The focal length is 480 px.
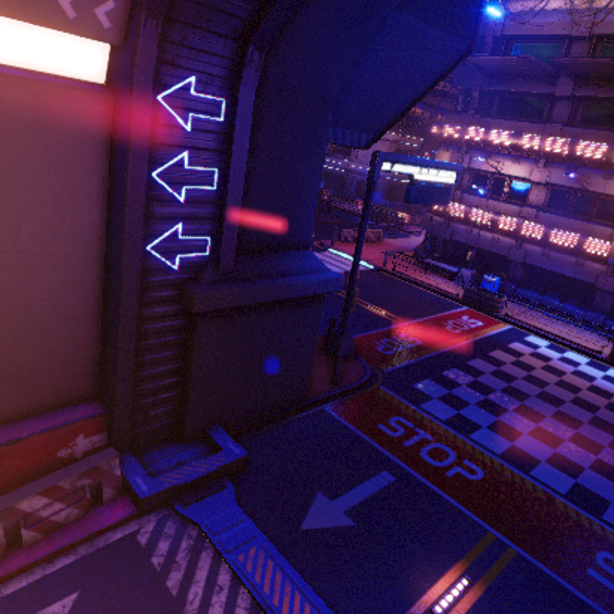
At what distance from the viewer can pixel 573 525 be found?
37.0 feet

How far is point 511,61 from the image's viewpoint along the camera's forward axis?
23.1 meters

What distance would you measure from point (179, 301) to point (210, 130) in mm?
3642

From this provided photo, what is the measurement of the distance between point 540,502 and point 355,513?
4.82 metres

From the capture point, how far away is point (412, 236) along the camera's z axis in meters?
42.4

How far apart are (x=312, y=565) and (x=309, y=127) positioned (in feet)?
30.4

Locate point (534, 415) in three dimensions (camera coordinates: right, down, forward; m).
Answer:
(7.61, 3.54, 15.82)

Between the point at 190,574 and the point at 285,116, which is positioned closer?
the point at 190,574

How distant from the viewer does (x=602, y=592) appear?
9.65m

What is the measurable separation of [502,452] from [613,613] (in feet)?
15.3

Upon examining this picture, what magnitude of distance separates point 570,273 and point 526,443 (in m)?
15.0

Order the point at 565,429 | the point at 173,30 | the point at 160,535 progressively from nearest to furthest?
the point at 173,30 → the point at 160,535 → the point at 565,429

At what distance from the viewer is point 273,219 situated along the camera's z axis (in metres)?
11.4

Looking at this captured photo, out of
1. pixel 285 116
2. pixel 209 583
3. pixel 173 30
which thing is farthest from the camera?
pixel 285 116

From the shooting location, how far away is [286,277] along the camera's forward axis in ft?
38.4

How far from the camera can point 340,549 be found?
9761 millimetres

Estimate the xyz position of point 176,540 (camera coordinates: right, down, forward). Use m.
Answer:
(-2.40, 4.31, 9.45)

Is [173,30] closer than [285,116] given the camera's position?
Yes

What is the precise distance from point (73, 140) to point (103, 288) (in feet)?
9.59

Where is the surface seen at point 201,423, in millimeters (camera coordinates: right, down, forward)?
(-2467, 2735, 11809)

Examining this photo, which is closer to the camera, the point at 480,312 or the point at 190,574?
the point at 190,574

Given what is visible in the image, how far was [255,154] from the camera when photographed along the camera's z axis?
10.4m

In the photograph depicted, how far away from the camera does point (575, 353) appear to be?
21676 mm
